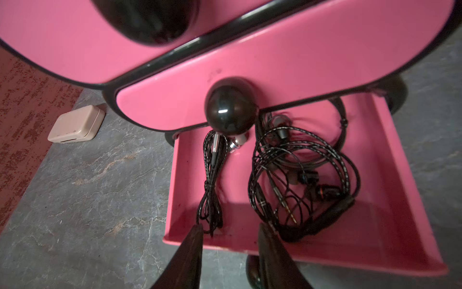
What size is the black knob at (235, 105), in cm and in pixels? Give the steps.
Physical size ≈ 2.6 cm
Opposite edges: (205, 114), (254, 100)
Size in the image = √((254 - 205)² + (114 - 100)²) = 51 px
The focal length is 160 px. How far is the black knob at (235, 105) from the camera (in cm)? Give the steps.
Distance from the camera = focal length × physical size / size in the image = 160 × 2.6 / 51 = 8.2 cm
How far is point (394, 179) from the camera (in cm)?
9.5
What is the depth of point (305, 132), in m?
0.140
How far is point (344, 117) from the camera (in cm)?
13.3
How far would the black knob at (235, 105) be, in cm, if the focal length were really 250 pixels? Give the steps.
Distance from the camera = focal length × physical size / size in the image = 250 × 2.6 / 51 = 12.7 cm
